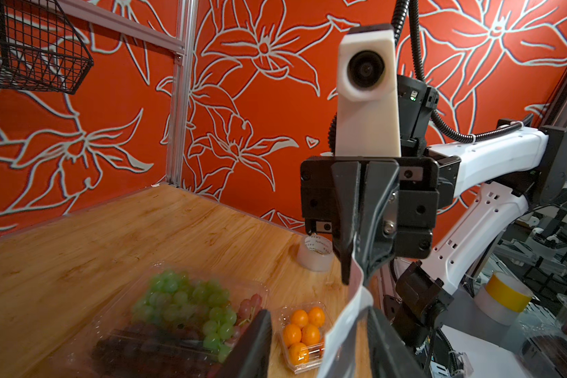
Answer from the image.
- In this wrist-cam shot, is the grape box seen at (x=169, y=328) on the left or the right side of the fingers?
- Left
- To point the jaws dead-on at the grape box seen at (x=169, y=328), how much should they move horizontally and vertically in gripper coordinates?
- Left 18.4 cm / down 18.8 cm
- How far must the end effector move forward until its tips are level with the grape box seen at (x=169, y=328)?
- 12.1 cm
